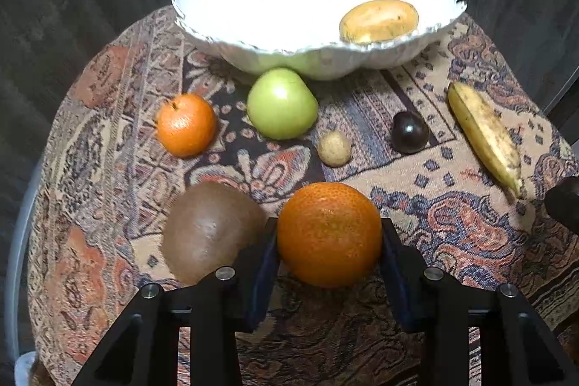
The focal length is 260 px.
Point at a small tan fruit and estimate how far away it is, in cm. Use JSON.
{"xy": [334, 148], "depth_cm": 16.5}
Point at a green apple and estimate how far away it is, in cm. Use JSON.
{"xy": [281, 104], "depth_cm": 15.8}
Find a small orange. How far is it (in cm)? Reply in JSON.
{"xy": [186, 125], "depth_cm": 16.2}
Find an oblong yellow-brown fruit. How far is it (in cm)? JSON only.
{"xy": [379, 20], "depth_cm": 20.1}
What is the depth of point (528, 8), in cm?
31.9
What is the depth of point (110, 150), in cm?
18.7
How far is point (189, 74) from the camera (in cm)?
22.9
